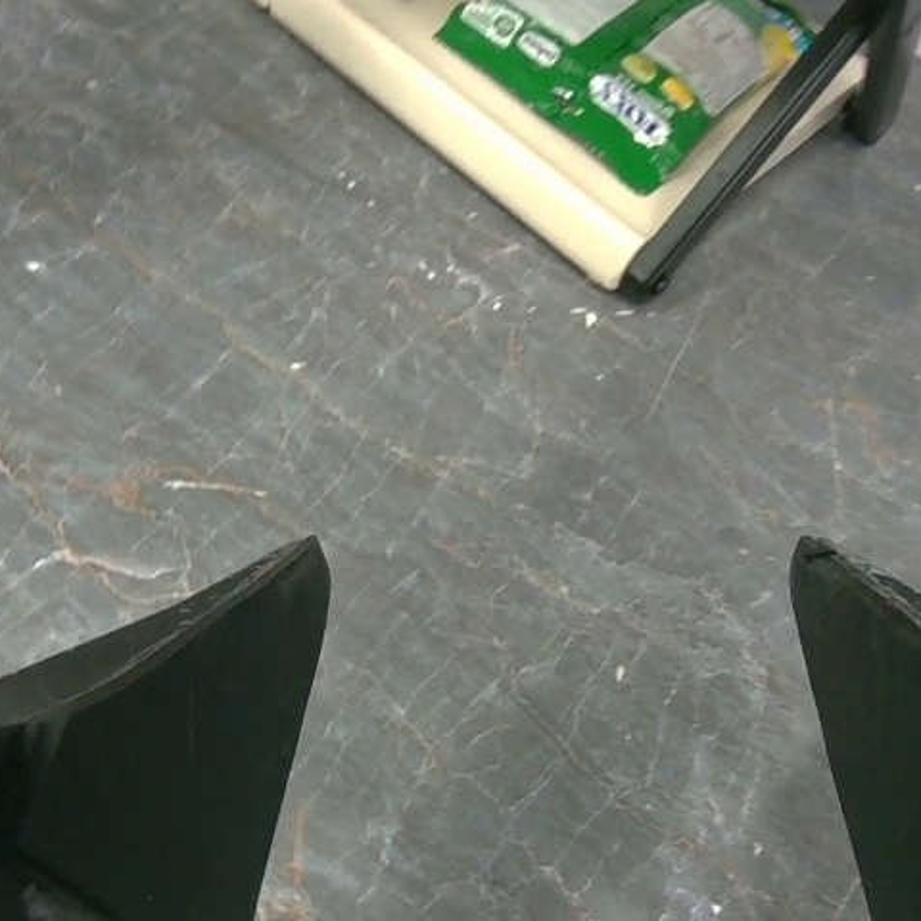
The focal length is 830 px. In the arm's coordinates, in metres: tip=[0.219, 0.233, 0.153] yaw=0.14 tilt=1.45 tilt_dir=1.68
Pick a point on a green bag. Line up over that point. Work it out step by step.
Green bag: at (628, 68)
Where the gripper would land: (451, 743)
Error right in the picture ≈ 0.054 m
Error up in the picture ≈ 0.305 m
Picture right, in the arm's axes = (cos(yaw), sin(yaw)) = (cos(0.14), sin(0.14)) = (0.990, 0.140)
Picture up, in the arm's axes = (-sin(yaw), cos(yaw)) = (-0.140, 0.990)
Move = error right * picture right + error up * picture up = 0.054 * (0.990, 0.140) + 0.305 * (-0.140, 0.990) = (0.011, 0.310) m
Target = tip + move = (0.219, 0.233) + (0.011, 0.310) = (0.230, 0.543) m
Length of the move = sqrt(0.011^2 + 0.310^2) = 0.310 m
Lined up before moving (within 0.02 m)? 0.310 >= 0.02, so no
